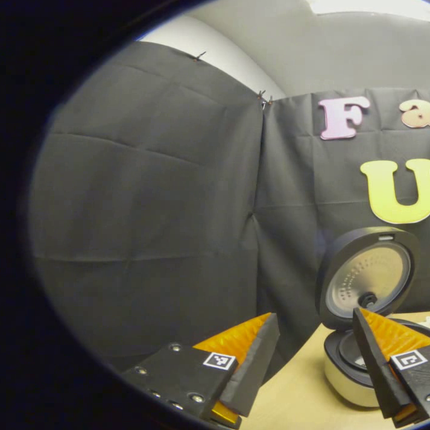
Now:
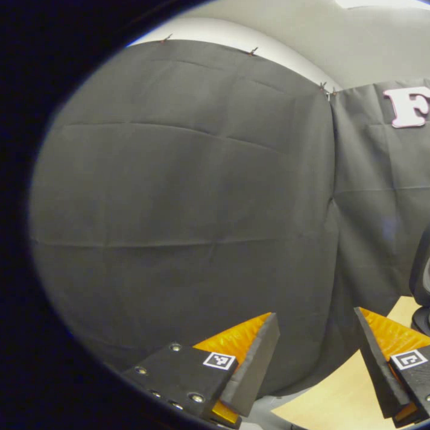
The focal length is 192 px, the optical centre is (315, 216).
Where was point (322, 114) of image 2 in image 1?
[252, 125]
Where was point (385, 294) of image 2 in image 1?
[312, 311]
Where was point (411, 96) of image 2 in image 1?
[346, 107]
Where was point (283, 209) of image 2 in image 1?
[196, 225]
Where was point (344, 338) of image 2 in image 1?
[280, 355]
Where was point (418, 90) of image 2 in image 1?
[355, 100]
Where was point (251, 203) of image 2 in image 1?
[163, 219]
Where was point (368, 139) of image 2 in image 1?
[294, 151]
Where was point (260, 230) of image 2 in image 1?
[173, 247]
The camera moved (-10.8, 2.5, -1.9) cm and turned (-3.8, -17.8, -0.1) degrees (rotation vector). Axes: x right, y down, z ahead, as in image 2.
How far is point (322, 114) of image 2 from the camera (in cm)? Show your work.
Match in image 1: (252, 125)
Lens distortion: too large to triangulate
Depth by eye ≈ 103.9 cm
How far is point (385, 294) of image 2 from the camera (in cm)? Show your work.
Match in image 1: (312, 311)
Lens distortion: too large to triangulate
Depth by eye ≈ 87.2 cm
